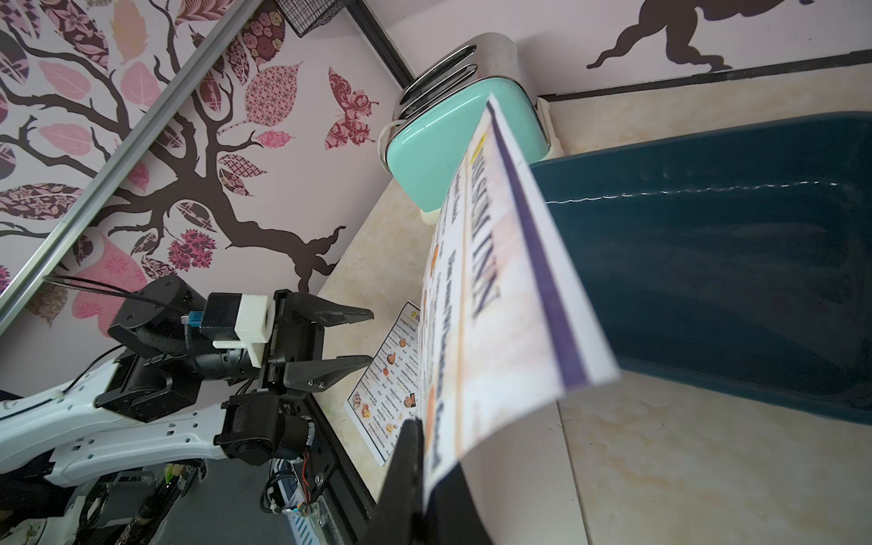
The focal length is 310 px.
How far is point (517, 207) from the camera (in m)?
0.075
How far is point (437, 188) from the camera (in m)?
0.548
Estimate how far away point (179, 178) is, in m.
0.616
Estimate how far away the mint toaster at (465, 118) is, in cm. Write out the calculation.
Real span ≈ 24.9 cm
Endpoints: (381, 159), (528, 88)
Span in the image = sqrt((528 - 381)^2 + (159 - 88)^2) = 163 px
Distance from the camera = focal length * real span / span in the image = 310 * 24.9 / 163 = 47.4 cm
